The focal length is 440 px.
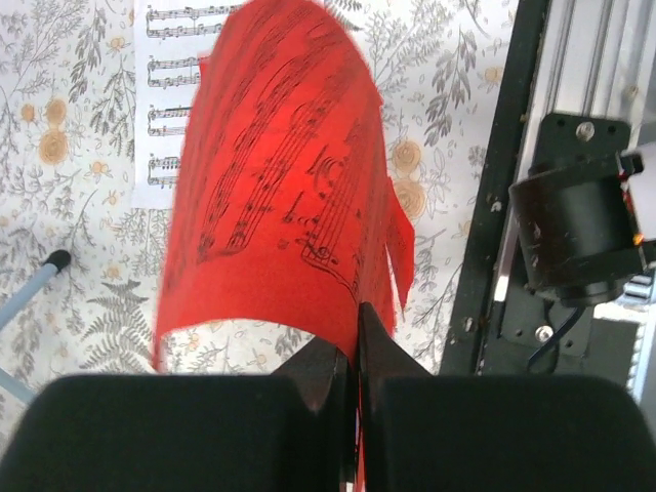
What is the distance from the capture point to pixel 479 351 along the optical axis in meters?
0.387

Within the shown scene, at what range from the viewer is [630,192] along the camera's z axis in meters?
0.214

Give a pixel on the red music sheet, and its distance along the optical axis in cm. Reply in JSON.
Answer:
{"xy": [275, 185], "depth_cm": 11.8}

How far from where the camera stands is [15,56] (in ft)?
1.788

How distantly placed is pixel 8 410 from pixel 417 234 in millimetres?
502

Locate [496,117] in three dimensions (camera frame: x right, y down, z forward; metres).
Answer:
(0.153, -0.116, 0.388)

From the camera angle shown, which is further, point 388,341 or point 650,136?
point 650,136

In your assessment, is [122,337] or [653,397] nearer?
[653,397]

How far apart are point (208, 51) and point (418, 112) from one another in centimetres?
23.1

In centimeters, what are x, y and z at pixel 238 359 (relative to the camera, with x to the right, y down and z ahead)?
(-8.8, 11.3, 44.5)

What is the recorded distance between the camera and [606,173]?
220 millimetres

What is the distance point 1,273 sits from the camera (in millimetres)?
537

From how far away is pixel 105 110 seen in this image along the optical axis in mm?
506

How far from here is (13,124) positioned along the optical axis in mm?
542

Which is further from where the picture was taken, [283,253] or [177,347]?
[177,347]

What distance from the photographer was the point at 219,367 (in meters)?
0.451

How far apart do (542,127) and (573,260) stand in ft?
0.579

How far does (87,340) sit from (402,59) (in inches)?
17.37
